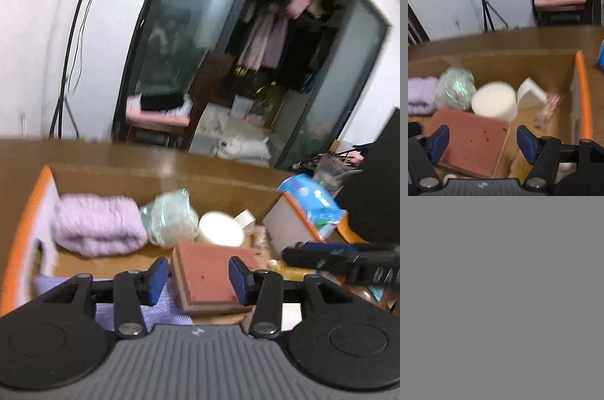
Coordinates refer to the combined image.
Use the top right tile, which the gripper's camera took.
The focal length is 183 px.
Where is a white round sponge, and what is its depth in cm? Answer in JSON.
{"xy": [495, 103], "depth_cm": 23.1}
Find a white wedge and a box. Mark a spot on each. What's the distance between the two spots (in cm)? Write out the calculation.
White wedge: pixel (530, 93), depth ≈ 22.5 cm
Box: pixel (581, 85), depth ≈ 16.3 cm
Difference in the image plane ≈ 4.0 cm
Depth difference = 22.5 − 16.3 = 6.2 cm
Total distance = √(difference in the image plane² + depth difference²) = √(4.0² + 6.2²) = 7.4 cm
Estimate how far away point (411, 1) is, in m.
1.02
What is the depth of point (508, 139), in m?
0.22
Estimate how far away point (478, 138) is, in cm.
19.5
